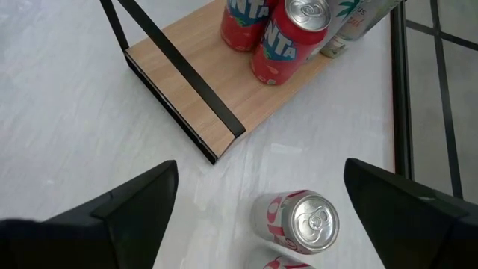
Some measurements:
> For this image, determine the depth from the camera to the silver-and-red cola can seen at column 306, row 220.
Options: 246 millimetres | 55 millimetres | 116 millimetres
246 millimetres
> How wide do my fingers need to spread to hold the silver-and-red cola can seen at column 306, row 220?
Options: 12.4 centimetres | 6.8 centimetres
6.8 centimetres
